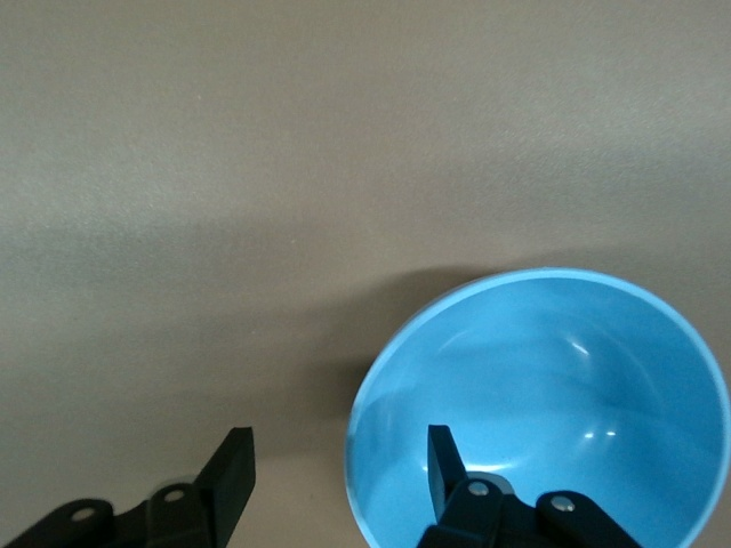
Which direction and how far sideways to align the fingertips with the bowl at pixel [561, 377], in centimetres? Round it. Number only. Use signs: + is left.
-9
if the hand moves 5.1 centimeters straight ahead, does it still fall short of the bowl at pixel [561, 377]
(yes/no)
No.
